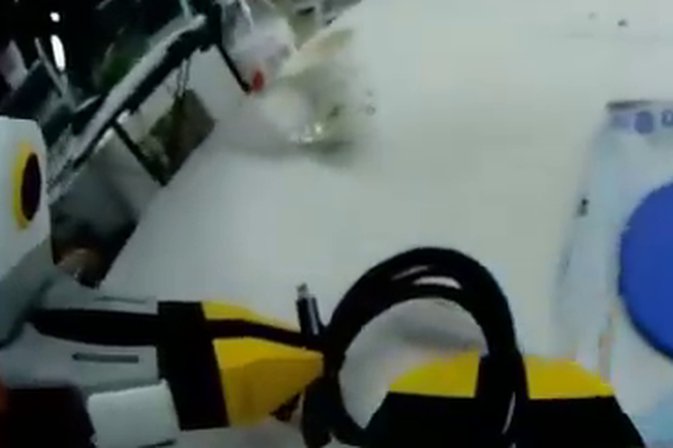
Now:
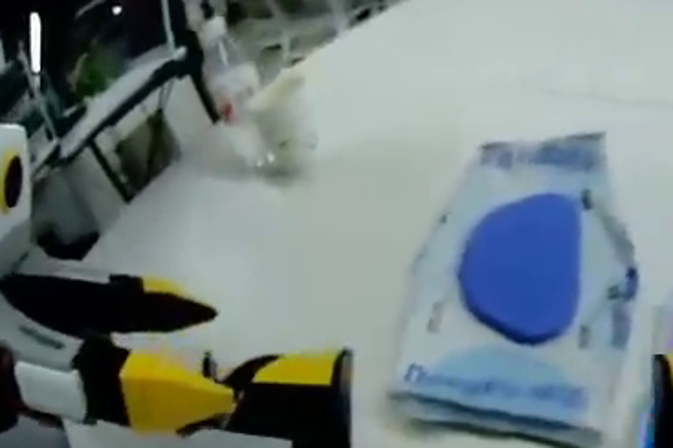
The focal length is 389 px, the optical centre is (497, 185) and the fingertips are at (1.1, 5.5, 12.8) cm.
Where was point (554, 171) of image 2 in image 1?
out of view
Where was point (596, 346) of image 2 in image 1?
out of view
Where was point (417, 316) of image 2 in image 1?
[581, 353]
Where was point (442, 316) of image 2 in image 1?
[612, 350]
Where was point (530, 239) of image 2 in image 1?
out of view
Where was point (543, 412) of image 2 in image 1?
out of view
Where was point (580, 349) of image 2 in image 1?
out of view
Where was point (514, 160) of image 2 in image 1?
[657, 124]
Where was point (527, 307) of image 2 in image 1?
out of view
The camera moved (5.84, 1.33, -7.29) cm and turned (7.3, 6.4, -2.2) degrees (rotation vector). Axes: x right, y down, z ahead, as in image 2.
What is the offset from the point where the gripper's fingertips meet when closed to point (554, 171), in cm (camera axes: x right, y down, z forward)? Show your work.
Match in image 1: out of view, so can't triangulate
Depth by eye: about 28.7 cm
Right of the camera = (x - centre x) * depth / focal length = (554 - 497) * 28.7 / 389 = 4.2 cm
Down from the camera = (y - centre y) * depth / focal length = (171 - 185) * 28.7 / 389 = -1.0 cm
From the fingertips = (right, down, depth) - fingertips = (4.2, -1.0, 28.7) - (1.1, 5.5, 12.8) = (3.1, -6.5, 15.9) cm
Would closing now pinch that exact spot? no
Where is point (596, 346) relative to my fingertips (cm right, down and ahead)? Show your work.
Match in image 1: out of view, so can't triangulate
Depth by eye: about 18.2 cm
Right of the camera: about 5.1 cm
Down from the camera: about 8.2 cm
From the fingertips = (right, down, depth) - fingertips = (5.1, 8.2, 18.2) - (1.1, 5.5, 12.8) = (4.0, 2.7, 5.4) cm
Would closing now pinch that exact spot? no
